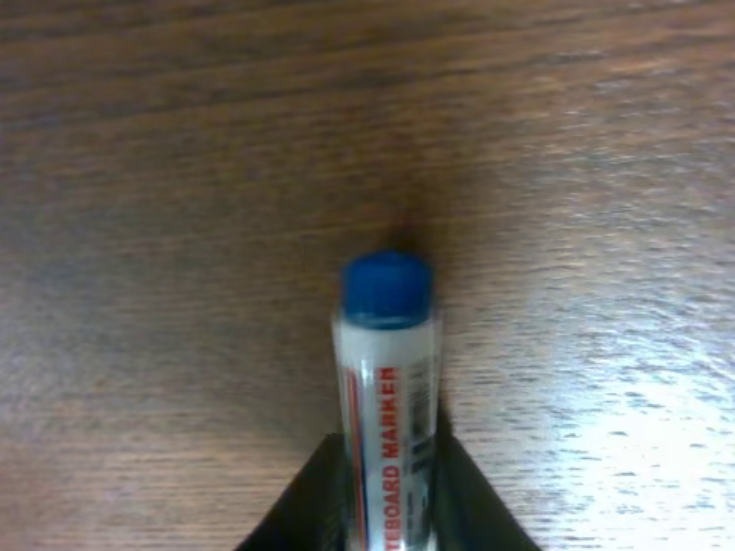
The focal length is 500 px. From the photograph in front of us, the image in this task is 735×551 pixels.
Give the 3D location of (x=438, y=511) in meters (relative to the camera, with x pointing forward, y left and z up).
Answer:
(0.080, -0.012, -0.038)

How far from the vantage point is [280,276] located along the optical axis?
0.288ft

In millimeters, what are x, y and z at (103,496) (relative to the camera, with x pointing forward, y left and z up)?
(111, 58, -48)

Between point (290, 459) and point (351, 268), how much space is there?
4.8 centimetres

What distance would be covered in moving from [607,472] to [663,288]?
3.8 cm

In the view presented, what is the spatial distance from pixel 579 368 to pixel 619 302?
0.014 meters

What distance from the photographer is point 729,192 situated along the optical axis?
7.3 centimetres

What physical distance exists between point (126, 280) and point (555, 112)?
0.079 metres

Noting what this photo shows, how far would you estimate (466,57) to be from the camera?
0.236 ft

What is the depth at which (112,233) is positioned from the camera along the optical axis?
0.294ft

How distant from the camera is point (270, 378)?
3.75 inches

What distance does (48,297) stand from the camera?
0.314ft

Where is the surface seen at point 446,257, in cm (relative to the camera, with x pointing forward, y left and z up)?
(8.2, -1.3, 0.3)

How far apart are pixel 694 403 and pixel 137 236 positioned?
103 millimetres

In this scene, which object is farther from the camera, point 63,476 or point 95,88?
point 63,476

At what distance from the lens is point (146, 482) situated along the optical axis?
10.8 cm

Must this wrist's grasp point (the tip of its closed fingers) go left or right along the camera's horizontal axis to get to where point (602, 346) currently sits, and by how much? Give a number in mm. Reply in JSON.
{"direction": "right", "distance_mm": 36}

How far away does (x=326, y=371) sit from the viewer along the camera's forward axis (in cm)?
9.3

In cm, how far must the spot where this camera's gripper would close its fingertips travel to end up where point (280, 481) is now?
2.5

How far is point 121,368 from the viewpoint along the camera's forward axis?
0.099m

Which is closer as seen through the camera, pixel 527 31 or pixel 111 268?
pixel 527 31

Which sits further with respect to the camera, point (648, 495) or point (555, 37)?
point (648, 495)

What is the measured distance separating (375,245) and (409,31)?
33 millimetres

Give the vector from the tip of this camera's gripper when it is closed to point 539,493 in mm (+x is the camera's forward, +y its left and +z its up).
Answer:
(1, -29, -8)
